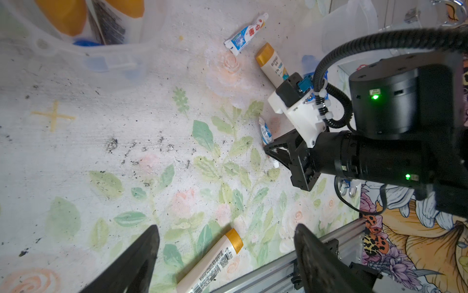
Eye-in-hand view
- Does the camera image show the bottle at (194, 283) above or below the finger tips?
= below
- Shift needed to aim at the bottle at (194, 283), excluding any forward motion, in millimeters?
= left by 52 and down by 200
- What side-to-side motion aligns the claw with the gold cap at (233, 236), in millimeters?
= right by 8
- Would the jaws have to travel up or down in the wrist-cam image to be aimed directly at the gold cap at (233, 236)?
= down
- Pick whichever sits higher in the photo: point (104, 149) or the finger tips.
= point (104, 149)
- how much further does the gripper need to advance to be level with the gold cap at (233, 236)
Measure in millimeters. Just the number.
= 124
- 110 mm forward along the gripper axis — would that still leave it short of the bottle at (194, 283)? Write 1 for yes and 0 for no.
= 0
